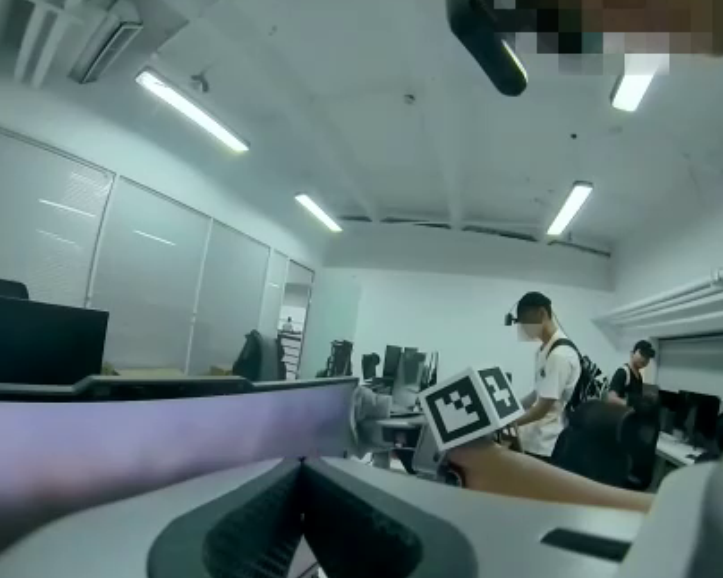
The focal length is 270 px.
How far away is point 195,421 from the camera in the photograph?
151 millimetres

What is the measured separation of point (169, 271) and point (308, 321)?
2.918 metres

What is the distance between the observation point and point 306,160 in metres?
3.718

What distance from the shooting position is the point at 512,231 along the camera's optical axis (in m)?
4.557

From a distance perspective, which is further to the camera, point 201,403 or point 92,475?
point 201,403

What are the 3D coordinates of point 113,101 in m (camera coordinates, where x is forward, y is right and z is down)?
(1.622, -2.121, -1.878)

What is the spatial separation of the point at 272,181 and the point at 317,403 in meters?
4.154

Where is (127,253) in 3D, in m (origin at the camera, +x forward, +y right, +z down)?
(1.931, -2.111, -0.407)

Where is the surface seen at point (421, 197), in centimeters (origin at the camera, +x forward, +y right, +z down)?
(445.0, 99.0, -147.7)

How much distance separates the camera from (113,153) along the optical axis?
171.4 centimetres

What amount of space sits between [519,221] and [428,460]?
508.2cm

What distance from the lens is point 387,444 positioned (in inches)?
12.03

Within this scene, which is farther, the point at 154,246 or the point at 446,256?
the point at 446,256

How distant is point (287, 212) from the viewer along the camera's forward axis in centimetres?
421.9

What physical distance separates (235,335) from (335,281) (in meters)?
2.278

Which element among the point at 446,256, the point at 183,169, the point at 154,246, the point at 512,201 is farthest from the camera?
the point at 446,256

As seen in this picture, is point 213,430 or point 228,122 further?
point 228,122

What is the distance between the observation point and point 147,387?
124 millimetres

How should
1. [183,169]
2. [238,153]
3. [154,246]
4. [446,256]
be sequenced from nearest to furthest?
[154,246], [183,169], [238,153], [446,256]

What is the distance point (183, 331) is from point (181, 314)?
0.681 feet

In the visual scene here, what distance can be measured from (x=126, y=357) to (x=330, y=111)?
10.984ft

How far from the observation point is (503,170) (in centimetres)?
335.5

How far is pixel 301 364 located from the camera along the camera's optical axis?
479.9 centimetres
